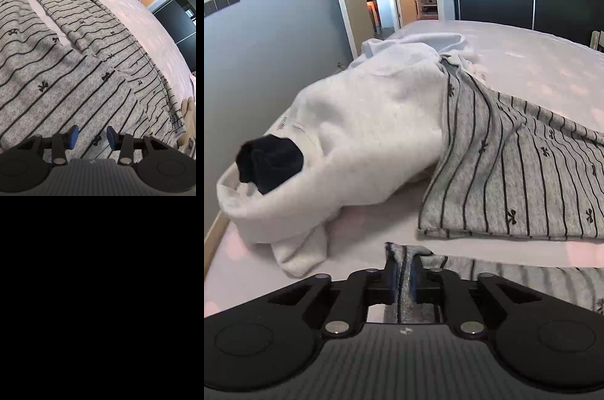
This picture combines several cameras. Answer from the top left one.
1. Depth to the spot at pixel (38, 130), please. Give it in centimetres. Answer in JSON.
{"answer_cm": 13.9}
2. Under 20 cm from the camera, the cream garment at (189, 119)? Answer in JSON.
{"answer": false}
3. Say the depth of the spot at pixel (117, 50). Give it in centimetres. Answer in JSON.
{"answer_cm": 27.8}
